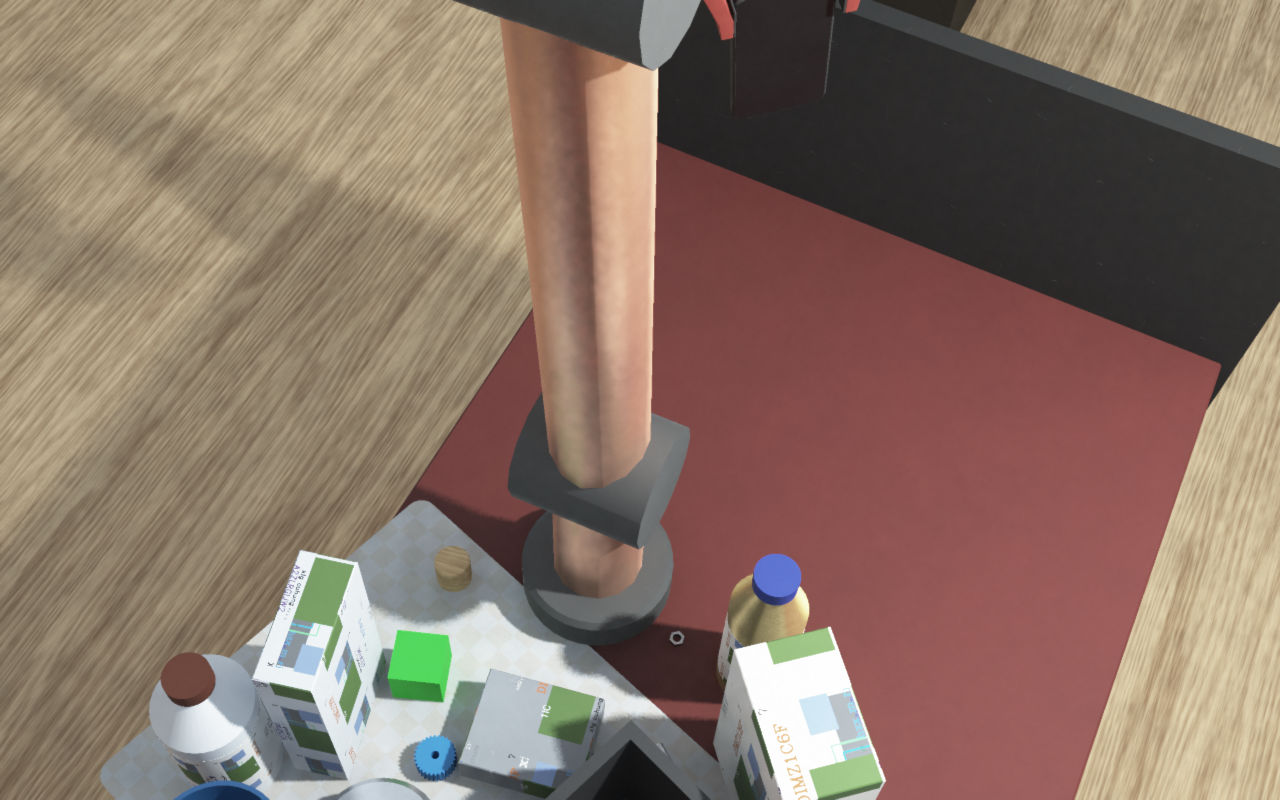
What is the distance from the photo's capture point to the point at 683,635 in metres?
1.081

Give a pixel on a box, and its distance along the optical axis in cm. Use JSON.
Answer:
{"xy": [529, 734], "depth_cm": 101.2}

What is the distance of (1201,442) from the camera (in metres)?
2.175

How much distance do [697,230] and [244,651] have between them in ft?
1.693

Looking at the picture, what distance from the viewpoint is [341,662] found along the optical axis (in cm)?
93.7

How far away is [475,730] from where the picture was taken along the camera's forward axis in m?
1.012

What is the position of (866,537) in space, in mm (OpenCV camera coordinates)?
(172, 105, 1135)

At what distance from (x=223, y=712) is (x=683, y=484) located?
0.395 m

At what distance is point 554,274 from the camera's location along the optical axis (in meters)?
0.717

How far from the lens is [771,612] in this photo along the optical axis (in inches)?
37.38

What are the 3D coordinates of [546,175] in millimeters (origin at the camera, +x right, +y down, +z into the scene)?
(-41, -98, 647)

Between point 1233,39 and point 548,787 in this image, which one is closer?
point 548,787

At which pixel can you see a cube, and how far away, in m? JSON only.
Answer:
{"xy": [420, 666], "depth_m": 1.028}

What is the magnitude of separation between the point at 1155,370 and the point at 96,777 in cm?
136.3

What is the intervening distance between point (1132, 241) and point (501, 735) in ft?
2.024

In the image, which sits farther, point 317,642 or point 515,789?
point 515,789

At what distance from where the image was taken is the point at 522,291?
2.279 metres

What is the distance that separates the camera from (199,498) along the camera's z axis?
6.794ft

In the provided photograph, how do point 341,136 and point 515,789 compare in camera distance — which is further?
point 341,136
